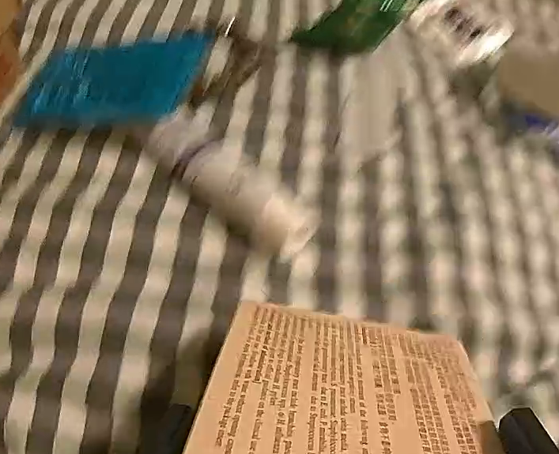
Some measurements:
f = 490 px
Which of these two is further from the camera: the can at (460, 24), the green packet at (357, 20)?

The can is more distant.

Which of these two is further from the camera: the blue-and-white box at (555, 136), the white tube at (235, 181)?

The blue-and-white box is more distant.

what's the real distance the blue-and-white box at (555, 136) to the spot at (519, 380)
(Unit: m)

Just about 0.161 m.

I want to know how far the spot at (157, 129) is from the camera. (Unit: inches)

Maybe 9.4 in.

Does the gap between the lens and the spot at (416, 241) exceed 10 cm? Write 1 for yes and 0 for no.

1

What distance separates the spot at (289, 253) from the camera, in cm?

20.9 cm from the camera.

